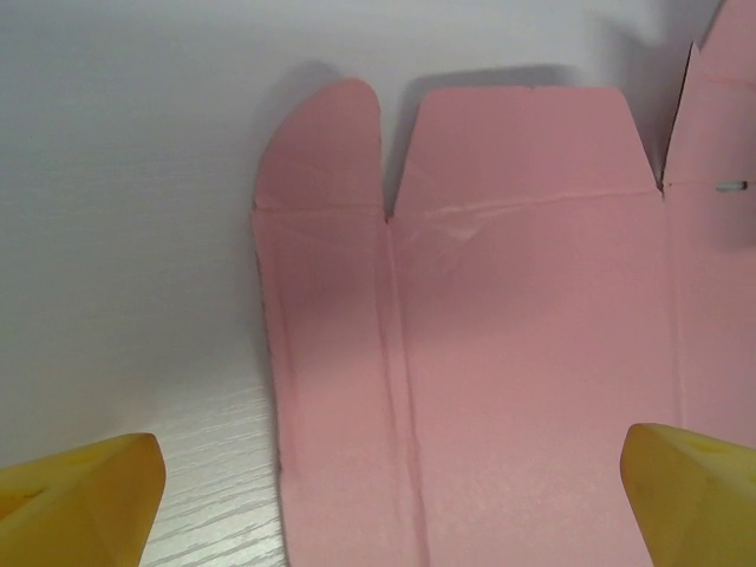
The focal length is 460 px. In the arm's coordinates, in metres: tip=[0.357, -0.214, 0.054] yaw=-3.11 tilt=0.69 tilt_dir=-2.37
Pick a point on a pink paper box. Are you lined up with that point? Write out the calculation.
Pink paper box: at (397, 331)
Where the gripper would land if lowered straight down: (307, 407)
Offset right in the image ≈ 0.029 m
Offset up in the image ≈ 0.019 m
Image right, in the arm's axes = (cos(yaw), sin(yaw)) = (cos(-3.11), sin(-3.11)) = (-1.000, -0.032)
Image up, in the arm's axes = (-sin(yaw), cos(yaw)) = (0.032, -1.000)
Move = offset right × image right + offset up × image up = 0.029 × (-1.000, -0.032) + 0.019 × (0.032, -1.000) = (-0.028, -0.020) m
Target = tip + move = (0.357, -0.214) + (-0.028, -0.020) = (0.329, -0.234) m
Distance to move = √((-0.028)² + (-0.020)²) = 0.034 m
Lined up (within 0.02 m)? 0.034 ≥ 0.02, so no
